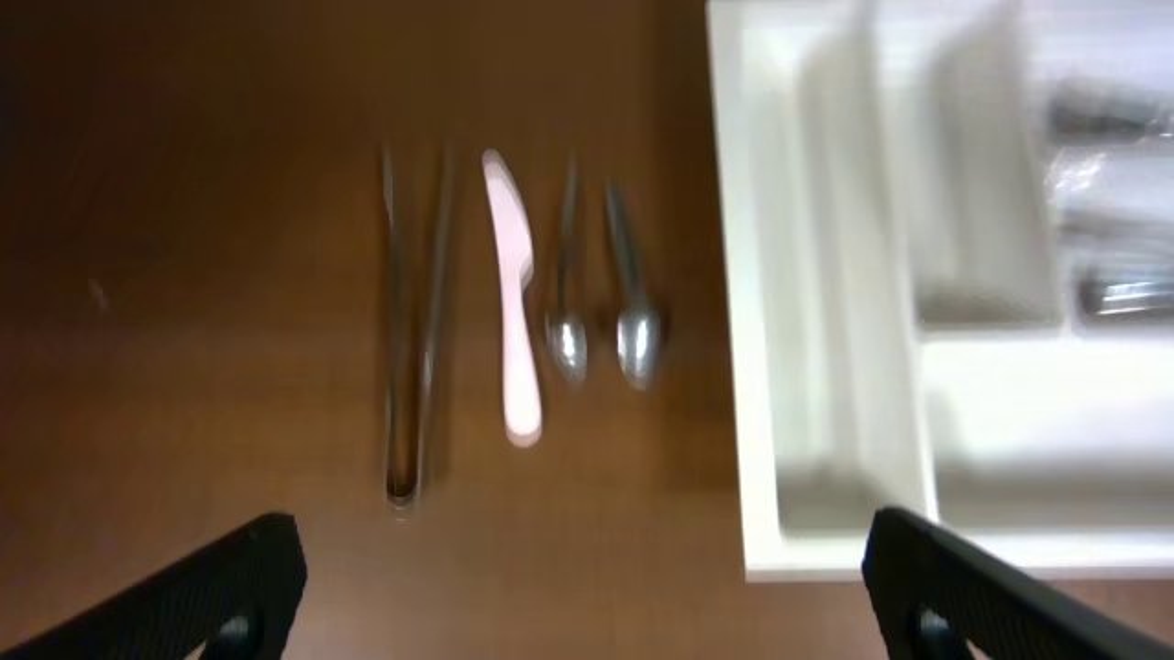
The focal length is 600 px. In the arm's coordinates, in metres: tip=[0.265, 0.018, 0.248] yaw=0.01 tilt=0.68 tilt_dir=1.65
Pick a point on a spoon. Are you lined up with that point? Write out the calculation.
Spoon: at (637, 329)
Spot straight below the gripper: (612, 486)
Offset right in the picture ~ 0.015 m
Offset up in the picture ~ 0.091 m
Picture right, in the arm's axes = (cos(yaw), sin(yaw)) = (cos(0.01), sin(0.01)) = (1.000, 0.010)
Picture up, in the arm's axes = (-sin(yaw), cos(yaw)) = (-0.010, 1.000)
Move = offset right * picture right + offset up * picture up = 0.015 * (1.000, 0.010) + 0.091 * (-0.010, 1.000) = (0.014, 0.091) m
Goal = tip + move = (0.265, 0.018) + (0.014, 0.091) = (0.279, 0.109) m
Length of the move = sqrt(0.014**2 + 0.091**2) = 0.092 m
Lined up (within 0.02 m)? 0.092 >= 0.02, so no
